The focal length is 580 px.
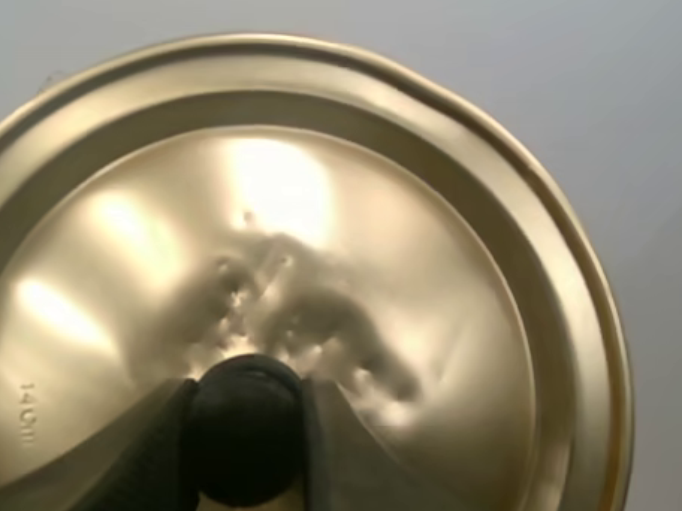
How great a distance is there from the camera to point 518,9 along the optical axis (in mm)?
379

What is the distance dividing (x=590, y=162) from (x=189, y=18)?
0.302 m

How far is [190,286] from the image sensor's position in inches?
6.05

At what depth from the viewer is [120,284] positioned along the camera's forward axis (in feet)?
0.503

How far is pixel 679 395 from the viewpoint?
0.551 metres

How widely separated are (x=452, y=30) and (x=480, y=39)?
22 millimetres

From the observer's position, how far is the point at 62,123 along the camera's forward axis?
15.1cm

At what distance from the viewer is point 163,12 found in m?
0.299

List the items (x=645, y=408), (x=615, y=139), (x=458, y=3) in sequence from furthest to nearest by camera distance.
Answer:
(x=645, y=408) → (x=615, y=139) → (x=458, y=3)

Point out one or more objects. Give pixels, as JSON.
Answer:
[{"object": "lid", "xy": [272, 259]}]

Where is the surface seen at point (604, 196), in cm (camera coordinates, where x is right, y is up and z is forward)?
(20.1, 4.5, 45.3)

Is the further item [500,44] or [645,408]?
[645,408]

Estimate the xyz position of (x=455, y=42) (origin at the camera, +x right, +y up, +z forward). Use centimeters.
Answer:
(7.2, 13.4, 37.0)

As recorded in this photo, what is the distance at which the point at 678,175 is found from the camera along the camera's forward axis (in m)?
0.471

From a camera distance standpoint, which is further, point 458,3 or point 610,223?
point 610,223

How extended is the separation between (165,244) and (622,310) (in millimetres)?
443

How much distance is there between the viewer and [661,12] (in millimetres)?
419

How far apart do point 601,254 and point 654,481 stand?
0.266m
